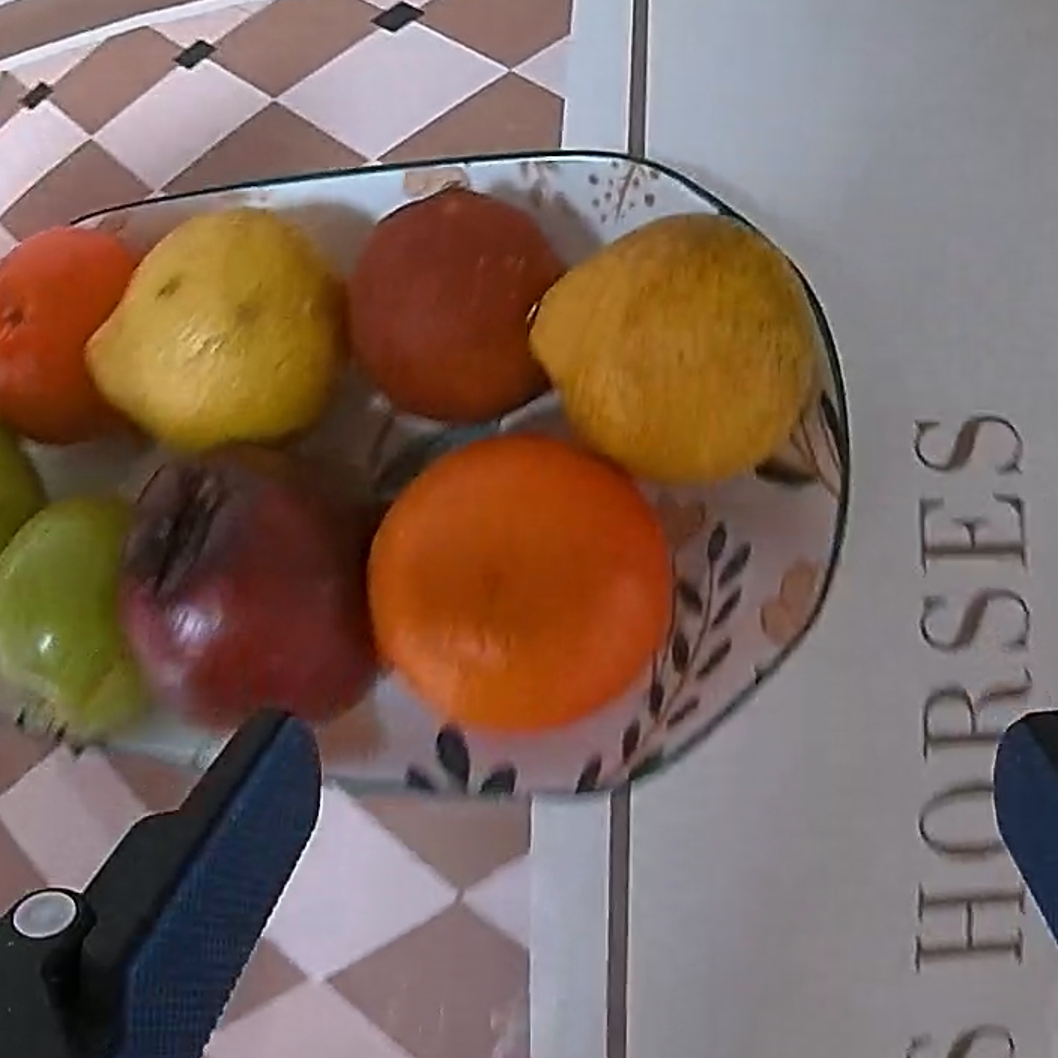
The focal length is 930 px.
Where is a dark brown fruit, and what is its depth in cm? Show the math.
Pixel: (447, 283)
Opposite edges: (436, 418), (468, 191)
Apparent size = √((468 - 436)² + (418 - 191)²) = 229 px
Real size ≈ 5.2 cm
Depth = focal length × real size / apparent size = 930 × 5.2 / 229 = 21.1 cm
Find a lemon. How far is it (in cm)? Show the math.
Pixel: (680, 350)
Opposite edges: (567, 415), (803, 291)
Apparent size = √((803 - 567)² + (415 - 291)²) = 267 px
Real size ≈ 5.4 cm
Depth = focal length × real size / apparent size = 930 × 5.4 / 267 = 18.8 cm
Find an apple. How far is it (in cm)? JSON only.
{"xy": [247, 555], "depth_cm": 17.6}
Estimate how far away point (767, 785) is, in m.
0.220
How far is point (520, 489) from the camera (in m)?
0.185
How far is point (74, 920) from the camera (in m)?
0.066
